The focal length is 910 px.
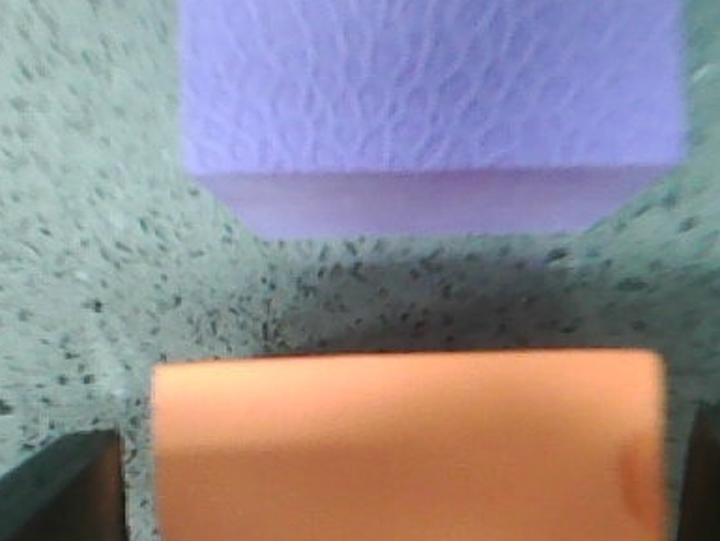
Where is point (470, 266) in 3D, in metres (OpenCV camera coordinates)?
(0.020, -0.001, 0.168)

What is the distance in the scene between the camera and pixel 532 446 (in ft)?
0.36

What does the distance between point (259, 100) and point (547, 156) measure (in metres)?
0.04

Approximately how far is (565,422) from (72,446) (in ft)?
0.19

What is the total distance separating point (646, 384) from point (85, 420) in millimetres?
106

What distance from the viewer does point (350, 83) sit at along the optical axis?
0.366 feet

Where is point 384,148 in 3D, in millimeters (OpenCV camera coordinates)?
(3, -15, 111)

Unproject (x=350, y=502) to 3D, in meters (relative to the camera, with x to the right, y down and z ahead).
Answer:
(-0.001, 0.028, 0.109)

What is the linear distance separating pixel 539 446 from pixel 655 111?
4.2cm

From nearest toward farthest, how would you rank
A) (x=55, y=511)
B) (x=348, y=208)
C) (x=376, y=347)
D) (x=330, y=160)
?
(x=55, y=511), (x=330, y=160), (x=348, y=208), (x=376, y=347)

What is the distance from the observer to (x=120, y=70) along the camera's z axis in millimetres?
175

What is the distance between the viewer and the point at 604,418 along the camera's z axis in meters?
0.11

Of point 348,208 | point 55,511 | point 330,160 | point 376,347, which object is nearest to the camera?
point 55,511

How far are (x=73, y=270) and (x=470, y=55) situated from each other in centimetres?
9.4

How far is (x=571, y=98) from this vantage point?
11.0cm

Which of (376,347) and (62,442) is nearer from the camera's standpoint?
(62,442)

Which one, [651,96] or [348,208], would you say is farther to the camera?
[348,208]

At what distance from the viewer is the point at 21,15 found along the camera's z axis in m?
0.18

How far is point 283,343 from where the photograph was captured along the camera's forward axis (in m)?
0.17

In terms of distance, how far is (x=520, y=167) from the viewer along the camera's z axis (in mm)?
110

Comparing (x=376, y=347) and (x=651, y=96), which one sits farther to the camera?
(x=376, y=347)

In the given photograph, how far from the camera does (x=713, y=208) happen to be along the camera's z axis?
0.17 meters

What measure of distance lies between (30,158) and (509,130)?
10.3 cm
